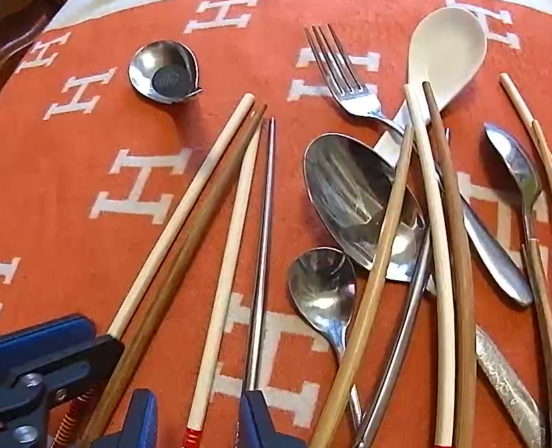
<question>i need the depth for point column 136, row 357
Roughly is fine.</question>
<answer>Approx. 17cm</answer>
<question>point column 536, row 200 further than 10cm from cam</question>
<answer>Yes</answer>
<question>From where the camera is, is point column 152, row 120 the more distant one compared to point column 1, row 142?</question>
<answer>No</answer>
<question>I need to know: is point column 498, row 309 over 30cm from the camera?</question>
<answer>No</answer>
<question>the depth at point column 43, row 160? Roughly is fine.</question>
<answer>Approx. 25cm</answer>
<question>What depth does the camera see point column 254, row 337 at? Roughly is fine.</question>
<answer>Approx. 17cm</answer>
